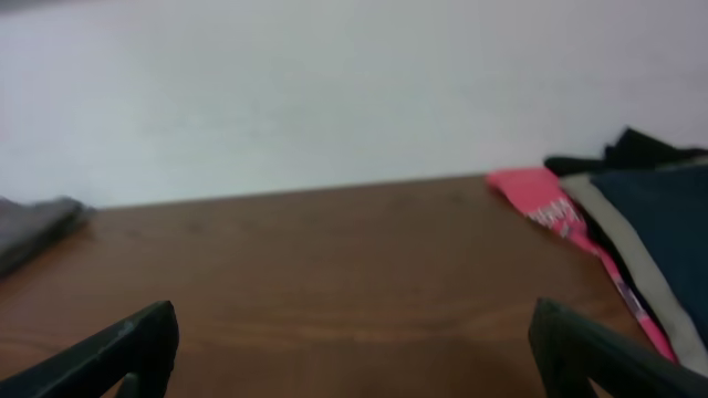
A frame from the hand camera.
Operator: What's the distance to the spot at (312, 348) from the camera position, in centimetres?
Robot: The spot at (312, 348) sits about 33.7 centimetres away.
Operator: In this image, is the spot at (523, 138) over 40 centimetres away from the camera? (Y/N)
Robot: Y
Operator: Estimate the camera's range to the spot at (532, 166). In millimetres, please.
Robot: Around 596 millimetres.
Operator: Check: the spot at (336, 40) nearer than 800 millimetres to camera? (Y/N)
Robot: Y
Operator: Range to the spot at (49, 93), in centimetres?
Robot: Estimated at 61.0 centimetres.
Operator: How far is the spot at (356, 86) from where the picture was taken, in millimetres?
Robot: It's roughly 561 millimetres from the lens.
